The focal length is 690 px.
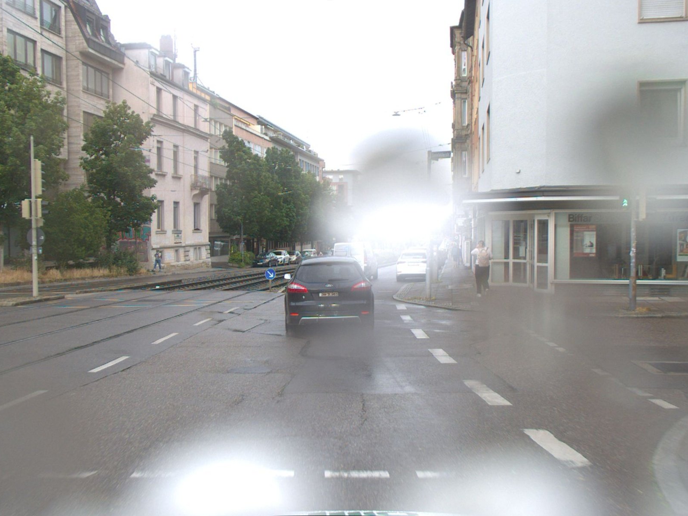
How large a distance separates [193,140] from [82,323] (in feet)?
148

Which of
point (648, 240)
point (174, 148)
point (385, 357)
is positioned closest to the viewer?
point (385, 357)

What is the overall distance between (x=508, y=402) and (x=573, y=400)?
2.49 ft

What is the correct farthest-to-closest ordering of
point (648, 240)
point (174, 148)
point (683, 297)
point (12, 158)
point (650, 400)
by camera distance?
1. point (174, 148)
2. point (12, 158)
3. point (648, 240)
4. point (683, 297)
5. point (650, 400)

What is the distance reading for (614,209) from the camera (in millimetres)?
19496

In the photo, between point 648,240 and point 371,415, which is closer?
point 371,415

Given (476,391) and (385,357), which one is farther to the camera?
(385,357)

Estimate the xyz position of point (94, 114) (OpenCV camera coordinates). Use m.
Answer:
(-17.29, -9.51, 47.71)

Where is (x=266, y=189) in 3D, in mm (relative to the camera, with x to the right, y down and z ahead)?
(-8500, -7139, 75721)

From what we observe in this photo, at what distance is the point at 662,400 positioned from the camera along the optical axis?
752 cm

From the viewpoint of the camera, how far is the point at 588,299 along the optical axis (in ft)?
63.5

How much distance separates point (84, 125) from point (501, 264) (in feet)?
110

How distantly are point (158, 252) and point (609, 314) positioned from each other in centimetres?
3896

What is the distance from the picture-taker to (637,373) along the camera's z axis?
365 inches

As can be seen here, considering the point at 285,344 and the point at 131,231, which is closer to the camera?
the point at 285,344

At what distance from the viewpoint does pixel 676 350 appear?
36.9ft

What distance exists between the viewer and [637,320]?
53.3 feet

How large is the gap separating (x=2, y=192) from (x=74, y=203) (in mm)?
4698

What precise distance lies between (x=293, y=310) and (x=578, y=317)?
25.6ft

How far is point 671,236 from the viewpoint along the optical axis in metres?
22.4

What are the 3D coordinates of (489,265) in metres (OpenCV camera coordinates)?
(4.28, 0.22, 20.52)

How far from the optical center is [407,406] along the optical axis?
7.42 m

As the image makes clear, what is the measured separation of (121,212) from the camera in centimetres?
4307
